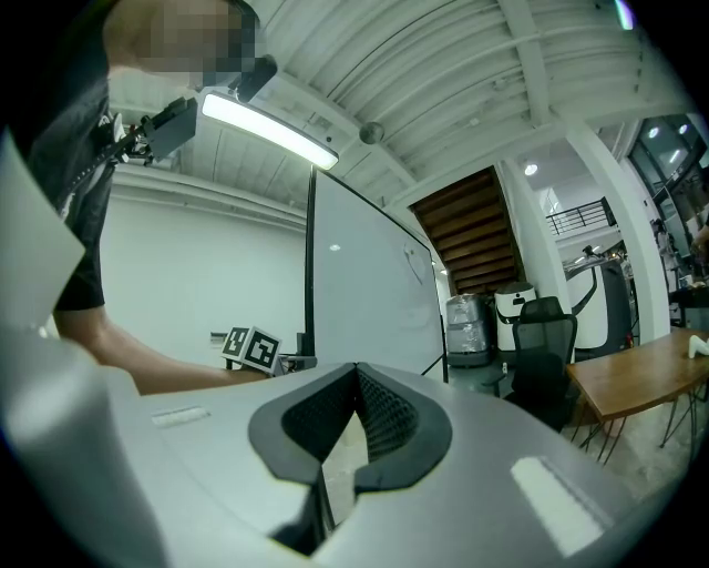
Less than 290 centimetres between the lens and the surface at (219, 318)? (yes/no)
Yes
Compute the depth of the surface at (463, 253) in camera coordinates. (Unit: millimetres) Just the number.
2535
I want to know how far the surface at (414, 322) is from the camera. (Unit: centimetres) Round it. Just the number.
88
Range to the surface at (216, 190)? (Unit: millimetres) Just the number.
1421
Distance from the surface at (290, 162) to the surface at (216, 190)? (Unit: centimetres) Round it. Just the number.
90
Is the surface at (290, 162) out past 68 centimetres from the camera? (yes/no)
Yes
